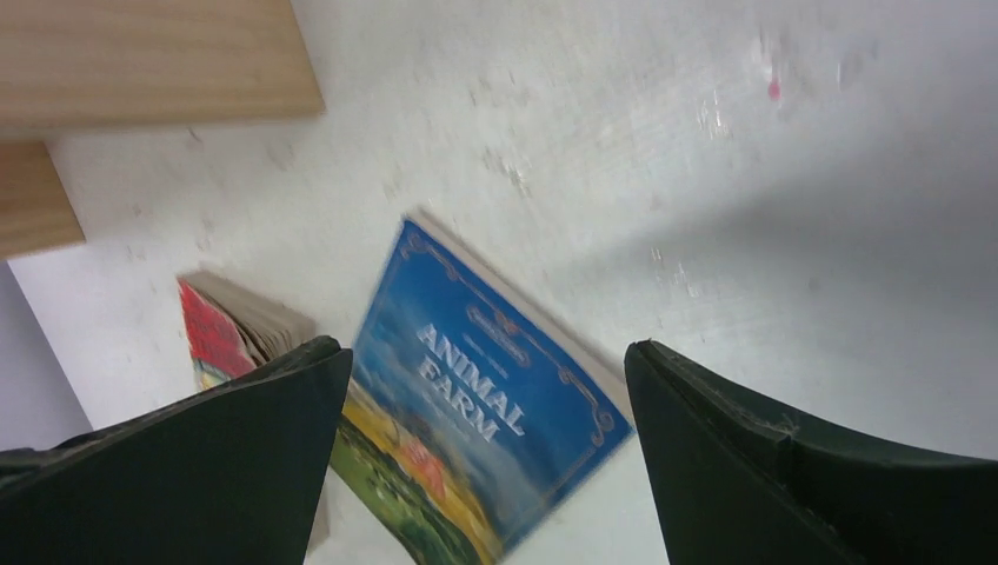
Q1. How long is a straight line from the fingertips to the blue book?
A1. Estimated at 12.9 centimetres.

